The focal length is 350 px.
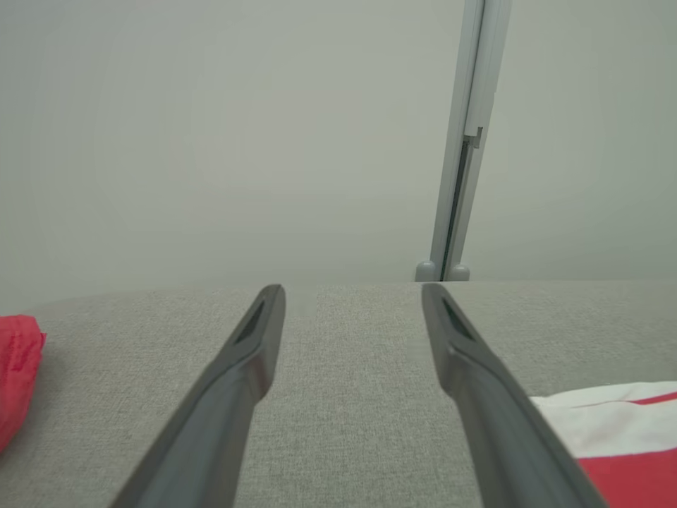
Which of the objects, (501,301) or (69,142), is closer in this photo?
(501,301)

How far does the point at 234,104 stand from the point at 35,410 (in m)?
0.496

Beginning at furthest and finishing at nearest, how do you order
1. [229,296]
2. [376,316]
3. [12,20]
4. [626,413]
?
1. [12,20]
2. [229,296]
3. [376,316]
4. [626,413]

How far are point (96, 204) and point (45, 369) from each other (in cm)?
47.2

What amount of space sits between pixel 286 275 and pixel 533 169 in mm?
514

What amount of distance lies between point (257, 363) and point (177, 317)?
0.292 m

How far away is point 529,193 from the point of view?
63.0cm

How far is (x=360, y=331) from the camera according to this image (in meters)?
0.302

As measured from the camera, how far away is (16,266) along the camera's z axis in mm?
707

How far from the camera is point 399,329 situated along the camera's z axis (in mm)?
302

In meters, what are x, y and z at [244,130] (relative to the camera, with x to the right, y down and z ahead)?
(-0.157, -0.207, 0.599)

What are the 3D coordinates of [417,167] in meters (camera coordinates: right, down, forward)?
(0.144, -0.156, 0.625)

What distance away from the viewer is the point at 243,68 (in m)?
0.558

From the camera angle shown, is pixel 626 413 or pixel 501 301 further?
pixel 501 301

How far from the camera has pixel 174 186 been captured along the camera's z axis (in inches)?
25.23

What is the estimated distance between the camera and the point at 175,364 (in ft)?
0.883

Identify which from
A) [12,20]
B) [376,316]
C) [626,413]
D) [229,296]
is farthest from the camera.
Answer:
[12,20]

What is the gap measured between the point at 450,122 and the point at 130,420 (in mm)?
596

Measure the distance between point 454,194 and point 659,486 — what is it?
0.551 m

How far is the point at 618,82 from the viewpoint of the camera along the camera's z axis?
54.1cm

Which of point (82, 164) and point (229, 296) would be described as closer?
point (229, 296)

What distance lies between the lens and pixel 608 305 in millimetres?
339

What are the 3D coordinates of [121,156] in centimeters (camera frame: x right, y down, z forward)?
(-37.1, -16.7, 61.6)
